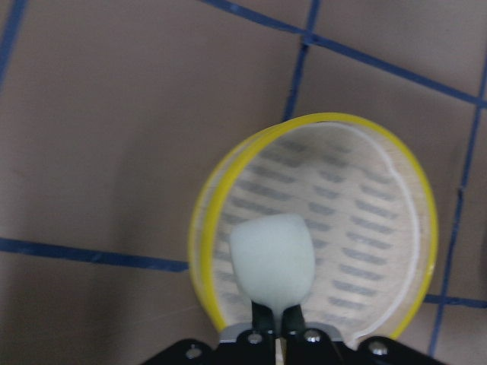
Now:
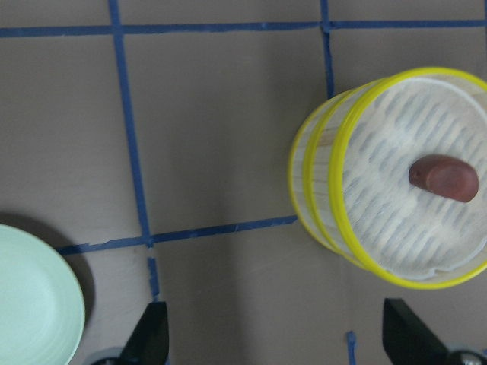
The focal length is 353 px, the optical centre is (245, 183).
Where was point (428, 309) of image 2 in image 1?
out of view
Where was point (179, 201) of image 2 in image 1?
[24, 193]
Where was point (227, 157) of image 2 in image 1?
[120, 153]
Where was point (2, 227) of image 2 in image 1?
out of view
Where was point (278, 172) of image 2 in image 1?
[186, 196]
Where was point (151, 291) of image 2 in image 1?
out of view
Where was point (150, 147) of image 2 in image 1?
[7, 101]
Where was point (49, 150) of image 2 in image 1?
out of view
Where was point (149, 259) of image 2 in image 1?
out of view
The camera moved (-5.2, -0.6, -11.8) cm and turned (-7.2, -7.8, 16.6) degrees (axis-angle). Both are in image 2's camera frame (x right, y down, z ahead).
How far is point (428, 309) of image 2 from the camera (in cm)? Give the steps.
Same point in image 1: out of view, so can't triangulate
Estimated depth ≈ 49.0 cm
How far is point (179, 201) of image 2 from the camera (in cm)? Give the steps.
Same point in image 1: (24, 193)
Lens distortion: small
With the camera's turn undone = (24, 193) rotated by (7.2, 7.8, -16.6) degrees = (91, 202)
Parallax in x = 91 − 179 = -88 px
Pixels from centre = 91 − 245 = -154 px
Depth = (focal length × move right − pixels from centre × move ahead) / parallax = (353 × (-5.2) − (-154) × (-11.8)) / (-88) = (-1835.6 − 1817.2) / (-88) = -3652.8 / (-88) = 41.5 cm
